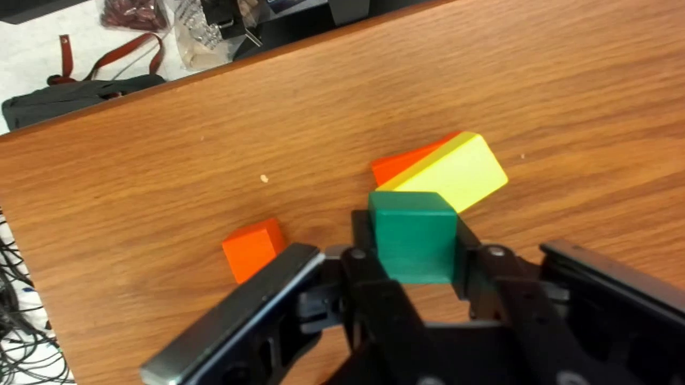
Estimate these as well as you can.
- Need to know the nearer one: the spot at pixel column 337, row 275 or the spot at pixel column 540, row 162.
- The spot at pixel column 337, row 275
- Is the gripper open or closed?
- The gripper is closed on a green block.
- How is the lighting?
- Bright and fairly even
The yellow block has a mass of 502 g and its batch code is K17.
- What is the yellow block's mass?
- 502 g
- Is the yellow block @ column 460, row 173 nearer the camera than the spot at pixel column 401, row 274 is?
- No
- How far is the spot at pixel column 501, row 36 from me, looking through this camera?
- Approx. 24.2 cm
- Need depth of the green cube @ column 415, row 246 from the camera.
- Approx. 14.7 cm
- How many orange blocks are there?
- There are two orange blocks.
